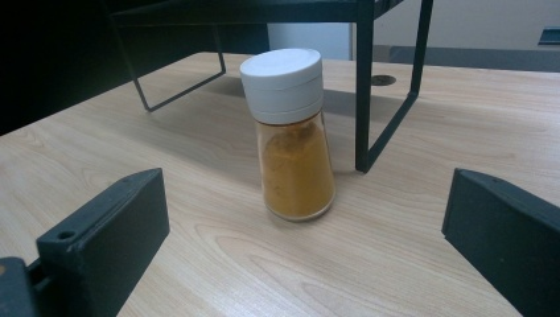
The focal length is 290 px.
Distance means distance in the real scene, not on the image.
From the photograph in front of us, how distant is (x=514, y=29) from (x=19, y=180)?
5.860 feet

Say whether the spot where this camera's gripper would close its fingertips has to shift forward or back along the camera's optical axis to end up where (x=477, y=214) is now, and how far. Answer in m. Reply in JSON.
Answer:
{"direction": "back", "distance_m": 0.034}

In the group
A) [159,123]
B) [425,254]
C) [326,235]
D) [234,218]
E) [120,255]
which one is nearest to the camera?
[120,255]

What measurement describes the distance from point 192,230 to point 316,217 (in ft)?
0.417

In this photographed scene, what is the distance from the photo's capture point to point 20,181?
1.354ft

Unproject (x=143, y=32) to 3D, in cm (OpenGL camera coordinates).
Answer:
(-42.1, 39.5, -88.6)

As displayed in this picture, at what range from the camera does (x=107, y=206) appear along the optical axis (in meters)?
0.068

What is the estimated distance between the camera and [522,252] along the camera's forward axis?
6.8cm

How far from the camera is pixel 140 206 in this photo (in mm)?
77

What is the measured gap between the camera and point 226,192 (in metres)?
0.335

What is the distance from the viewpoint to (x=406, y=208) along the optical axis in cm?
27.8

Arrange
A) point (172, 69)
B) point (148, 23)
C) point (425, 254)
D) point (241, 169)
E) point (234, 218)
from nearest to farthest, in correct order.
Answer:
point (425, 254) < point (234, 218) < point (241, 169) < point (148, 23) < point (172, 69)

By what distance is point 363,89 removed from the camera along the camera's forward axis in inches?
10.37

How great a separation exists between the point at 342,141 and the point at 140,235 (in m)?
0.337

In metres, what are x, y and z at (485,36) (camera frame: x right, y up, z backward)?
(0.980, 0.585, -1.350)

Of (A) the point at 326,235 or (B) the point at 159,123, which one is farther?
(B) the point at 159,123

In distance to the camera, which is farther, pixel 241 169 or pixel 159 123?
pixel 159 123

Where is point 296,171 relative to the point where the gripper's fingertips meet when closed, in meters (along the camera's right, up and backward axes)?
(0.006, -0.002, -0.135)

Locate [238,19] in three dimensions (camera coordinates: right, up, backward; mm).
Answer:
(-44, 155, -315)

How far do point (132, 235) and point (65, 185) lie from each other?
15.99 inches

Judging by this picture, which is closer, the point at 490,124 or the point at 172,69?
the point at 490,124

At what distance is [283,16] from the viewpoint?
27.9 cm

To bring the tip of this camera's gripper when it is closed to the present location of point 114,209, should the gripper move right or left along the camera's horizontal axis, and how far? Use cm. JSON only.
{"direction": "left", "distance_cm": 4.8}

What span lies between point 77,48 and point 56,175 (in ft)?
1.919

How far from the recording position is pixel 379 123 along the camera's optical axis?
0.411 meters

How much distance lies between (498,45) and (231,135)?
1515 millimetres

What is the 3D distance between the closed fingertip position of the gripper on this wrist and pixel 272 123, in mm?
116
